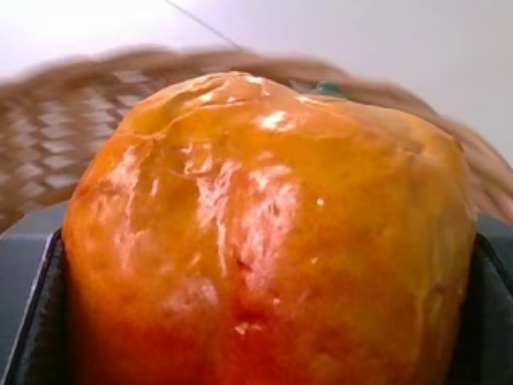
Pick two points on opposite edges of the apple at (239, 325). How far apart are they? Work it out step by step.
Physical size ≈ 4.4 cm
Edges: (70, 325), (458, 325)
Apparent size = 458 - 70 = 388 px
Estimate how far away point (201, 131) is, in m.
0.08
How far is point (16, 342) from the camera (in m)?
0.06
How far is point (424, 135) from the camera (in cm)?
7.8
